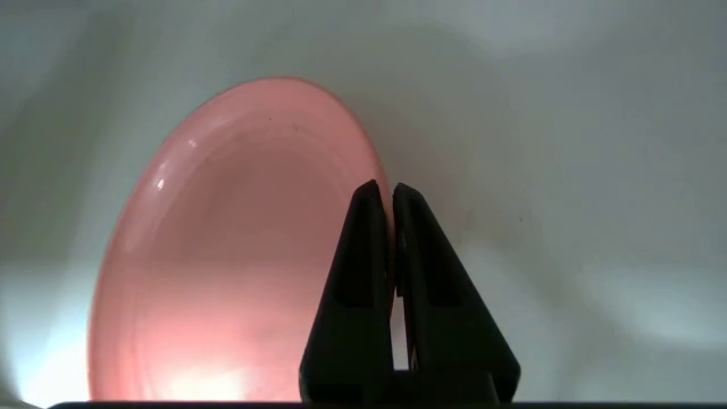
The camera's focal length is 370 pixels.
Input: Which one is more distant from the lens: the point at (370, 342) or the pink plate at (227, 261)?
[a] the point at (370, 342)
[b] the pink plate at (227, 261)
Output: [b]
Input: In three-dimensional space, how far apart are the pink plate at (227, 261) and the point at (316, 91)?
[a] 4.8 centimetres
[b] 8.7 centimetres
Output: [b]
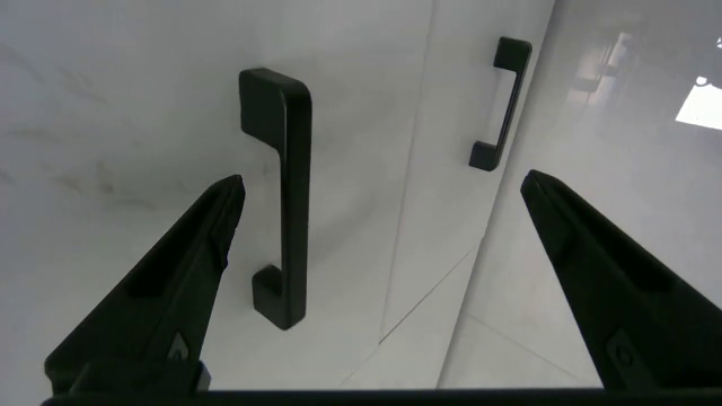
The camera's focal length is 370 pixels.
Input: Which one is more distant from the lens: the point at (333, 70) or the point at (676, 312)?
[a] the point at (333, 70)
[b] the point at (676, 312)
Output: [a]
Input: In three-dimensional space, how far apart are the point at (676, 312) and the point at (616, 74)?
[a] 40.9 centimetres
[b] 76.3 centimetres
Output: [a]
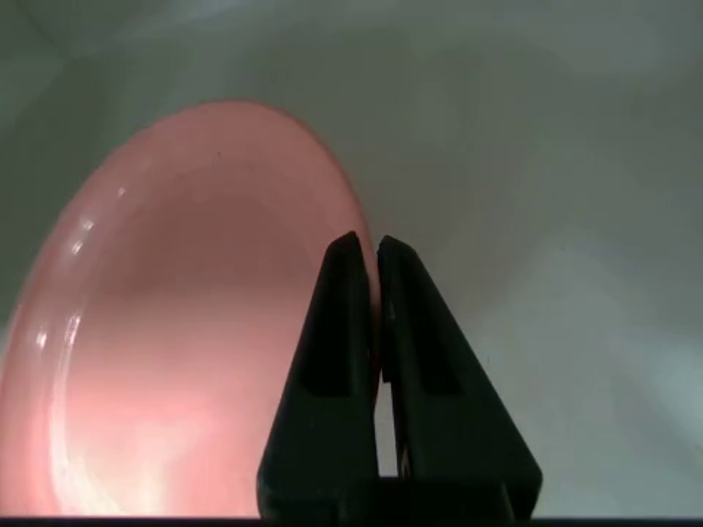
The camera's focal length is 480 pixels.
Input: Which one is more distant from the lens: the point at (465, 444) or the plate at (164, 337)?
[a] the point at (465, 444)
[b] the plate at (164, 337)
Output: [b]
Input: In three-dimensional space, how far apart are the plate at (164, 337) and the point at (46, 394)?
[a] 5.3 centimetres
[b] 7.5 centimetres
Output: [a]
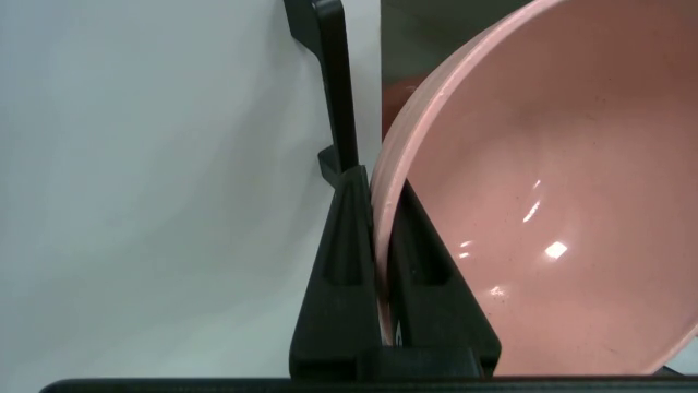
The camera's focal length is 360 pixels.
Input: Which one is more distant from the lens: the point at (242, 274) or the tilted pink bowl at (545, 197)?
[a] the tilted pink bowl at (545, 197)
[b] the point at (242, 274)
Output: [b]
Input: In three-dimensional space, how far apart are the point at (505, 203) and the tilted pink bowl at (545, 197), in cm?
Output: 2.0 centimetres.
